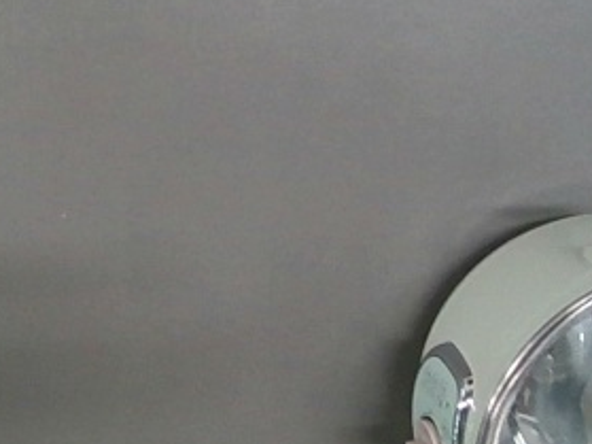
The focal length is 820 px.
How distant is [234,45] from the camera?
0.549m

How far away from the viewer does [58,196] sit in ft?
1.813

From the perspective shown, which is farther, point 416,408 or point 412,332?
point 412,332

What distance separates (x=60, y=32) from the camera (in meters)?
0.530

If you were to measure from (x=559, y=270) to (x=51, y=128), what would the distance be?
0.336 metres

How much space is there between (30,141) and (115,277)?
0.367 feet

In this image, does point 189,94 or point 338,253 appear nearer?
point 189,94

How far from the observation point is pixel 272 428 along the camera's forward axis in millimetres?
612

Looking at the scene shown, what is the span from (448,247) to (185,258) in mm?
186

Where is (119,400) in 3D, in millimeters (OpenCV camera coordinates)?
(-129, 130, 590)

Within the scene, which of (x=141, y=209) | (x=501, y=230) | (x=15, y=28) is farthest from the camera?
(x=501, y=230)

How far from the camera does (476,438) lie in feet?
1.632

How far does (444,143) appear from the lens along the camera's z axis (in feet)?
1.918

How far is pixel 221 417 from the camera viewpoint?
23.80 inches

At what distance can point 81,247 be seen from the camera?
0.563 meters

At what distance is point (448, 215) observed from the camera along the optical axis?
1.956 ft

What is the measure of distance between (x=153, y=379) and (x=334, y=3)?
0.292 meters

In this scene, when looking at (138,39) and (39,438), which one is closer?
(138,39)

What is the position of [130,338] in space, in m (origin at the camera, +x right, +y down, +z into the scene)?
(-0.119, 0.084, 0.582)

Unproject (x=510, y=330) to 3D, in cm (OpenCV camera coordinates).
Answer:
(12.4, 6.3, 50.5)

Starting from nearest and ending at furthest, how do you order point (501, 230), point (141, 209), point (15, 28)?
1. point (15, 28)
2. point (141, 209)
3. point (501, 230)

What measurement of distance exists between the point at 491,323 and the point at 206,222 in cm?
19.7

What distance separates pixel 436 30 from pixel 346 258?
0.166 meters
